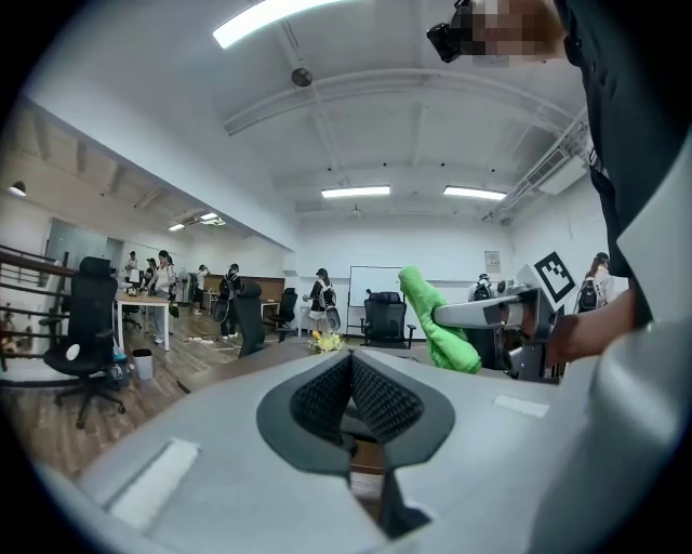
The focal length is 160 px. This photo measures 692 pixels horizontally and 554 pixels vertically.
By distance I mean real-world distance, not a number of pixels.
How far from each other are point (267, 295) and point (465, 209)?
5498 millimetres

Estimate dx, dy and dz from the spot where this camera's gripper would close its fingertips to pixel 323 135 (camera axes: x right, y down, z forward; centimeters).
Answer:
(-35.4, -203.9, 185.3)

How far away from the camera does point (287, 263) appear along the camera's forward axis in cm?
400.4

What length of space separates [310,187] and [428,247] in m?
2.896

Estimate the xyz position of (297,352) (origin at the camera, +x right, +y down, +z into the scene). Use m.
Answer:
(-0.266, 0.433, 0.800)

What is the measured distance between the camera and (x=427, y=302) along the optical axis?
186mm

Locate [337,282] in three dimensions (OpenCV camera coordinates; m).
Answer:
(-0.232, 0.276, 3.890)

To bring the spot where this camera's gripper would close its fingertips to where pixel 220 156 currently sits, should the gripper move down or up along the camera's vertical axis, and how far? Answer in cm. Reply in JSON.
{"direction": "up", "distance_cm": 168.6}

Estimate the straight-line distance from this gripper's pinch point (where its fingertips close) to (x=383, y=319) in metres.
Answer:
2.210

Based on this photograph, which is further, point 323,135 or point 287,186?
point 287,186

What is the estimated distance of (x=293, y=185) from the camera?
3.041 metres

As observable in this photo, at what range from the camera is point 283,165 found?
2.628m

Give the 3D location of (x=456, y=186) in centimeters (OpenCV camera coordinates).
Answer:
(173.2, -134.7, 212.8)

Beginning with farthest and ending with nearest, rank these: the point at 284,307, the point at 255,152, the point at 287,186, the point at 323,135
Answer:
the point at 284,307 > the point at 287,186 > the point at 255,152 > the point at 323,135

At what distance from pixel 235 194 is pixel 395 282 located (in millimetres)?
3361

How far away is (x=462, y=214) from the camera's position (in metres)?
3.298

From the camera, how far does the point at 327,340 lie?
33.68 inches

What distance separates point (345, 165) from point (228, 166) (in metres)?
1.938

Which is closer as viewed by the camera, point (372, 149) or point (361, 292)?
point (372, 149)

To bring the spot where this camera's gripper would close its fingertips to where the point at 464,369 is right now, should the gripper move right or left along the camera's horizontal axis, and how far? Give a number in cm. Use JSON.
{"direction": "right", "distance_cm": 12.1}

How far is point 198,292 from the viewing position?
13.594 ft

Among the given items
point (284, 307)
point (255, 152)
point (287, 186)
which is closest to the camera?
point (255, 152)

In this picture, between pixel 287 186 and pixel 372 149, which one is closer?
pixel 372 149

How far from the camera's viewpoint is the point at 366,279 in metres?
3.490

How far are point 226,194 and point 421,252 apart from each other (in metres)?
3.888

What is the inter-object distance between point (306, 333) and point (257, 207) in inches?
116.55

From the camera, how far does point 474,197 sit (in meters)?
2.888
